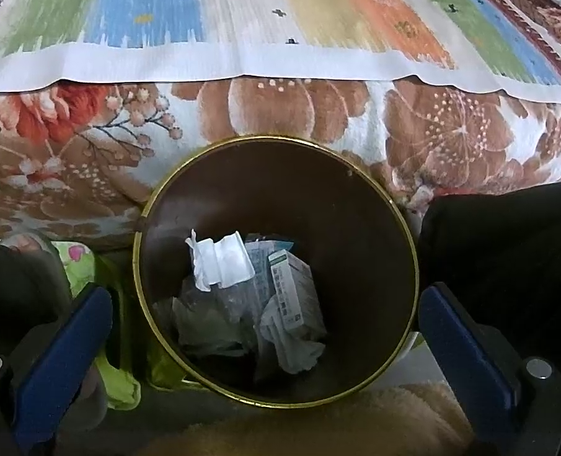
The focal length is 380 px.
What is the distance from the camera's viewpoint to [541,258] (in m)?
0.32

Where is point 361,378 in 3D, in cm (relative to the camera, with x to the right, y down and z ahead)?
(6.5, 12.2, 28.8)

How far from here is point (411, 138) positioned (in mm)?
402

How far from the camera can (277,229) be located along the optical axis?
476 millimetres

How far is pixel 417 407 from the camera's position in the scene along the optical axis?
1.084 ft

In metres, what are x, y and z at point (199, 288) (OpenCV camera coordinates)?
(-0.089, 0.068, 0.413)

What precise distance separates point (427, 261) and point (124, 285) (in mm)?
483

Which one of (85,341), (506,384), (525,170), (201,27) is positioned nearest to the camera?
(506,384)

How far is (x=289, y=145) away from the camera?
36.4cm

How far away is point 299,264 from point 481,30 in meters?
0.48

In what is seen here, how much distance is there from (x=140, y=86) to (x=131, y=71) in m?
0.02

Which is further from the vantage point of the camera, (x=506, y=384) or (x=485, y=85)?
(x=485, y=85)

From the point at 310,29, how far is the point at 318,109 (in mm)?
100

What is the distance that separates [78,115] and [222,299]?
0.866 ft

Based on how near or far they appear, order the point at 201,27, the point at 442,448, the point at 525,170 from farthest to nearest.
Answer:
the point at 525,170
the point at 201,27
the point at 442,448

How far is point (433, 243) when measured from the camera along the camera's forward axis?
464 millimetres

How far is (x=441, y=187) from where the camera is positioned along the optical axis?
1.569 feet

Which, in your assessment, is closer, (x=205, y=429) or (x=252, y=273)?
(x=205, y=429)

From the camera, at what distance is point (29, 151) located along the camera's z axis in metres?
0.29

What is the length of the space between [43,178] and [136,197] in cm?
10.4

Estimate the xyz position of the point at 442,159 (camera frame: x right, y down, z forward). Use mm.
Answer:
(200, -80, 432)

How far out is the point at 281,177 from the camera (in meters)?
0.40
